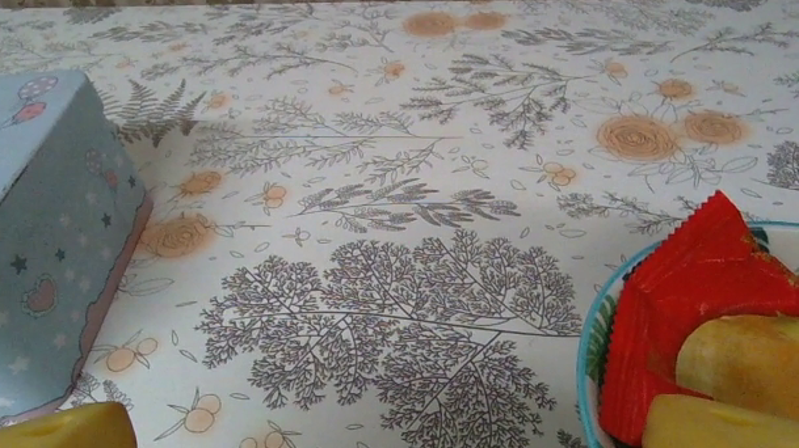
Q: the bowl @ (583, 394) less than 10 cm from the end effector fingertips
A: yes
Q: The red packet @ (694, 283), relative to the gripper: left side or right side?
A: right
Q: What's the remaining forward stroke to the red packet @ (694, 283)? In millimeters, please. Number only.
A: 56
